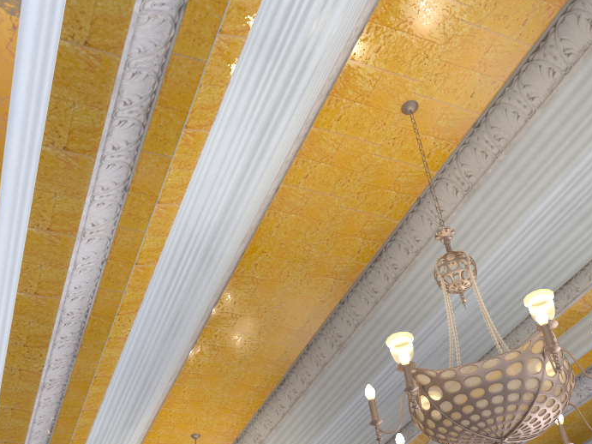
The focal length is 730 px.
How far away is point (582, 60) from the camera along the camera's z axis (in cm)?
401

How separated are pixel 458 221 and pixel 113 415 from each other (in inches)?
115

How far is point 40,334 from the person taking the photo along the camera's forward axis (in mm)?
3587

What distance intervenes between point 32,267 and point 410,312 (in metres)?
2.75

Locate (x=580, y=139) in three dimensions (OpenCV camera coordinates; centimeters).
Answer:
(146, -40, 408)

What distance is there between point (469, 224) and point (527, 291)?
0.59 metres

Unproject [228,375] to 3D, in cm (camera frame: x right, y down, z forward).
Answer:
(-58, 128, 615)

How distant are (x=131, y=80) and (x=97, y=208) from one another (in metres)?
0.63

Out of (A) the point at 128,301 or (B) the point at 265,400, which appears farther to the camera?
(B) the point at 265,400

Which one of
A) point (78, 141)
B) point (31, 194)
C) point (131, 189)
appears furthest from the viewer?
point (131, 189)

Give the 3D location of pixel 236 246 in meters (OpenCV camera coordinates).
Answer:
(-0.36, 0.15, 4.60)

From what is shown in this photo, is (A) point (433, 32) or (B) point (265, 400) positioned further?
(B) point (265, 400)

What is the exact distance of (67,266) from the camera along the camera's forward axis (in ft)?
10.7

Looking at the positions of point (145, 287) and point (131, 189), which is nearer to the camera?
point (131, 189)

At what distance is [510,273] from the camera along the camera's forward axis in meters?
4.72

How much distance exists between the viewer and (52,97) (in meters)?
2.65

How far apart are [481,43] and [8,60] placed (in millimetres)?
2811

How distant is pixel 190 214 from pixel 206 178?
264 millimetres

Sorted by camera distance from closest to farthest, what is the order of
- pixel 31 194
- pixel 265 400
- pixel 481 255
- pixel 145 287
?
pixel 31 194 < pixel 145 287 < pixel 481 255 < pixel 265 400

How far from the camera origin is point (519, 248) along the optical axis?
458 cm

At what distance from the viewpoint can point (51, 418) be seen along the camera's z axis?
4336mm

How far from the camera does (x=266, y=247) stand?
5.04 m

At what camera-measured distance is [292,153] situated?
4.34 metres
